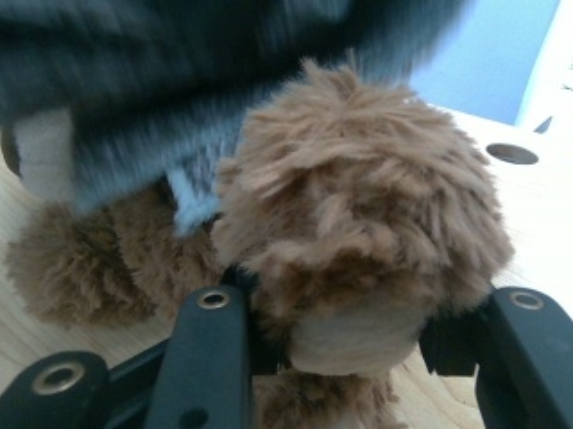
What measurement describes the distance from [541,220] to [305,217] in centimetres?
28.6

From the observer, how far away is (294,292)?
0.070 metres

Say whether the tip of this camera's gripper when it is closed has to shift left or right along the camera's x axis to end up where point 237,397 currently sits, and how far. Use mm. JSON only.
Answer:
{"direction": "left", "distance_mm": 23}

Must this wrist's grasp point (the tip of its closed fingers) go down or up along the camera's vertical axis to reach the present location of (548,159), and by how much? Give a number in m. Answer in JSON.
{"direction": "up", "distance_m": 0.061}

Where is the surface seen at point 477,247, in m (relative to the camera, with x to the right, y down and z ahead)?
(0.034, 0.006, 0.067)

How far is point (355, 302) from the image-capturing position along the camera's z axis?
0.069m

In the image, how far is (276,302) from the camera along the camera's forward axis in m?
0.072

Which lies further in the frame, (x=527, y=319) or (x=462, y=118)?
(x=462, y=118)

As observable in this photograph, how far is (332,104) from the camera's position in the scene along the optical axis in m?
0.078

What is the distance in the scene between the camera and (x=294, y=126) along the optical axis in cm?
7.6

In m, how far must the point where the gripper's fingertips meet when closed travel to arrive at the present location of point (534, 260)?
0.198

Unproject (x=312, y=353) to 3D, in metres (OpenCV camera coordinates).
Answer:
(0.005, 0.028, 0.079)

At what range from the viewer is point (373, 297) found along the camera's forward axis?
6.9cm

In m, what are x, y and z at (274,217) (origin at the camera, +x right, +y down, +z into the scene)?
(-0.002, 0.000, 0.073)

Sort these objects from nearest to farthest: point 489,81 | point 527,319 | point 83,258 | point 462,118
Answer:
point 527,319 < point 83,258 < point 462,118 < point 489,81

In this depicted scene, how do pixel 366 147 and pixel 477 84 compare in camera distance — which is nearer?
pixel 366 147

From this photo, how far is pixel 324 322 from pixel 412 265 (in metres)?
0.020

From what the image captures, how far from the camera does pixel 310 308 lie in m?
0.070

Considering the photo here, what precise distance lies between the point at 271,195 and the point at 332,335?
0.029 metres

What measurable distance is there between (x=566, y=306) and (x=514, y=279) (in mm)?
30

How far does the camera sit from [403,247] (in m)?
0.065

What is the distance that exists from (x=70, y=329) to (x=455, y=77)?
175.4 centimetres

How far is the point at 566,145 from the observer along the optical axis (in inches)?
15.83

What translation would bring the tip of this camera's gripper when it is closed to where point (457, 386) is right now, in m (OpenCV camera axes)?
(0.061, 0.072, 0.059)

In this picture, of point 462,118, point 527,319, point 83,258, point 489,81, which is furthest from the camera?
point 489,81

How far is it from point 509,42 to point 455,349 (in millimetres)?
1744
